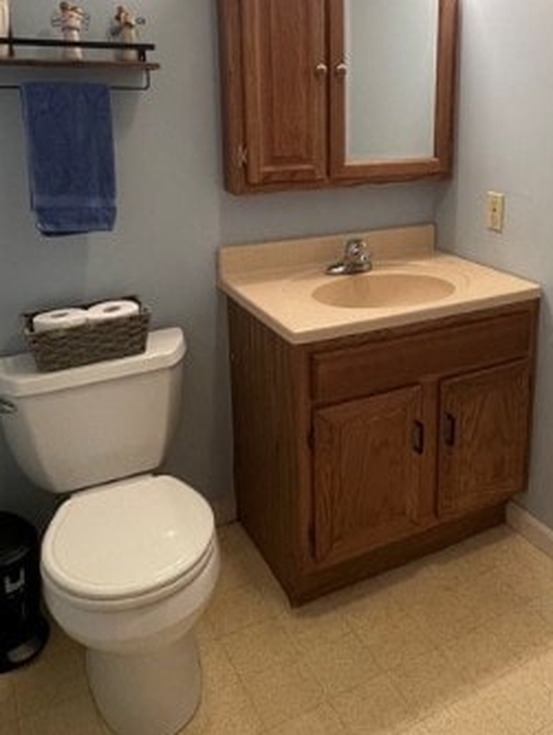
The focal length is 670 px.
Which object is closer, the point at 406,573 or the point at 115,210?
the point at 115,210

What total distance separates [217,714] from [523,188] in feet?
5.25

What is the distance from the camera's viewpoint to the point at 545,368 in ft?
6.53

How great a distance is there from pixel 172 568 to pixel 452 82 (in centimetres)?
164

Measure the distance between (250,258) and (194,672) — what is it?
3.60ft

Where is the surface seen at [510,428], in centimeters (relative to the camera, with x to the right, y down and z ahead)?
(73, 17, 205)

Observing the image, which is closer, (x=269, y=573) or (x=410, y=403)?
(x=410, y=403)

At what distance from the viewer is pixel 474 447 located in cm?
202

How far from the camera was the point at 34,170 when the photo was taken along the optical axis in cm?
171

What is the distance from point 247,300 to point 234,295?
105 millimetres

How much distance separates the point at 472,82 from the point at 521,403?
1.04m

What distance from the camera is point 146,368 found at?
1.85 meters

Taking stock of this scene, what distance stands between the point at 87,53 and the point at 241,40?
41 cm

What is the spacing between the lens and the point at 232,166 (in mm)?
1905

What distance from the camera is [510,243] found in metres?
2.00

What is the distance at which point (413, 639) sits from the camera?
1.92 meters

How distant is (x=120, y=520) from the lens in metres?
1.72

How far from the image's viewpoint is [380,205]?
7.28 feet

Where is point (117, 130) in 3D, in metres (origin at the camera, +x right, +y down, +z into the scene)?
(-0.43, -0.67, 1.84)

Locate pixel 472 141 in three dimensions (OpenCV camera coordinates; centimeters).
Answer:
(65, -75, 204)
